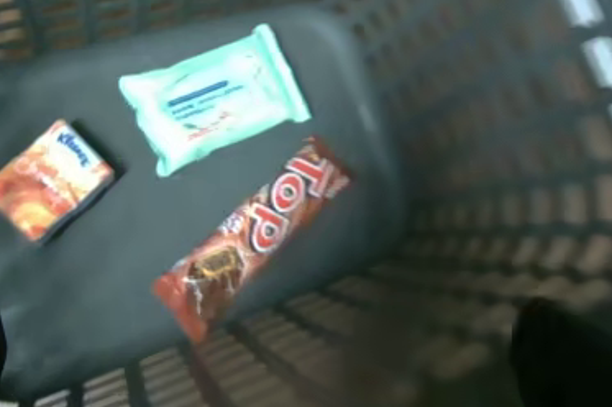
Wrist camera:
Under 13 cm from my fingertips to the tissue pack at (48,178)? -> no
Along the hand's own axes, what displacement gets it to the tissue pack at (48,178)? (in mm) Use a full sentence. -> In the gripper's own frame, the offset from the fingertips to the tissue pack at (48,178) is 138 mm to the left, 110 mm down and 241 mm forward.
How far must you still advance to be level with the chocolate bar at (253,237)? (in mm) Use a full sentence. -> The chocolate bar at (253,237) lies ahead of the gripper tips, along the gripper axis, by 253 mm.
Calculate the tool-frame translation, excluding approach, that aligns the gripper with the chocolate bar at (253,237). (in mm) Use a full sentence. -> The in-plane displacement from the gripper axis to the chocolate bar at (253,237) amounts to 1 mm to the right and 168 mm down.
